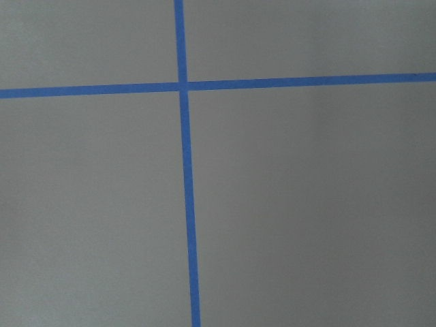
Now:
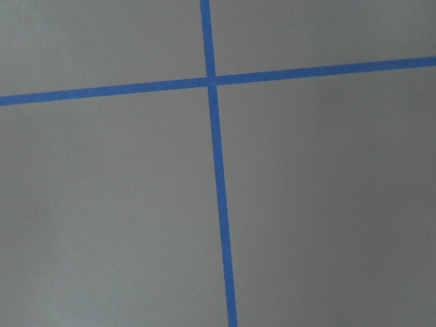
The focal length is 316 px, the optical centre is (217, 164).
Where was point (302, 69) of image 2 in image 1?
[269, 78]
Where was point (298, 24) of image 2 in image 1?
[266, 36]
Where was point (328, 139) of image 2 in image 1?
[292, 146]
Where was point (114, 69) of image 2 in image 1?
[89, 70]
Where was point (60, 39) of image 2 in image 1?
[36, 38]
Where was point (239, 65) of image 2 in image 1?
[210, 72]
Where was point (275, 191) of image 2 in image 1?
[241, 193]
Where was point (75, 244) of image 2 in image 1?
[43, 240]
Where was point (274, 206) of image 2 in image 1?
[240, 208]
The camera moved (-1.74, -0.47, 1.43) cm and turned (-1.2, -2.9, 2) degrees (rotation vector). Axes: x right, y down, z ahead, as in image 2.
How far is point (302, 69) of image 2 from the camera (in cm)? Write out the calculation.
In image 1: (269, 78)
Lens distortion: small
Corrected for the turn = (269, 78) rotated by (1.2, 2.9, -2) degrees = (283, 68)
Shift in x = 283 - 302 = -19 px
Pixels from centre = 283 - 217 = 66 px
Depth = (focal length * move right - pixels from centre * move ahead) / shift = (316 * (-1.74) - 66 * 1.43) / (-19) = (-549.84 - 94.38) / (-19) = -644.22 / (-19) = 33.9 cm
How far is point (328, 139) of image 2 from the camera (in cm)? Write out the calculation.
In image 1: (292, 146)
Lens distortion: small
Corrected for the turn = (292, 146) rotated by (1.2, 2.9, -2) degrees = (308, 136)
Shift in x = 308 - 328 = -20 px
Pixels from centre = 308 - 217 = 91 px
Depth = (focal length * move right - pixels from centre * move ahead) / shift = (316 * (-1.74) - 91 * 1.43) / (-20) = (-549.84 - 130.13) / (-20) = -679.97 / (-20) = 34.0 cm
